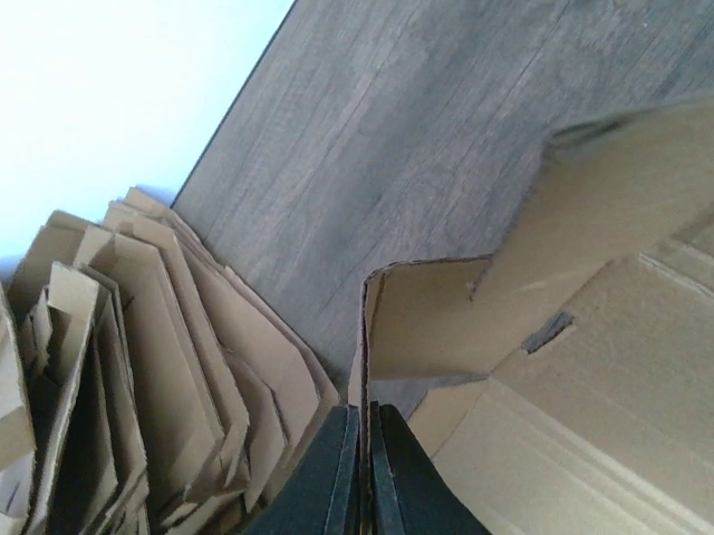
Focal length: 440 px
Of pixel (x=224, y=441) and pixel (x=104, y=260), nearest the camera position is pixel (x=224, y=441).
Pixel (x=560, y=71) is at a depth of 27.7cm.
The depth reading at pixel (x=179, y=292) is 37.8cm.
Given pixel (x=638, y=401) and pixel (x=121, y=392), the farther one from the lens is pixel (x=121, y=392).
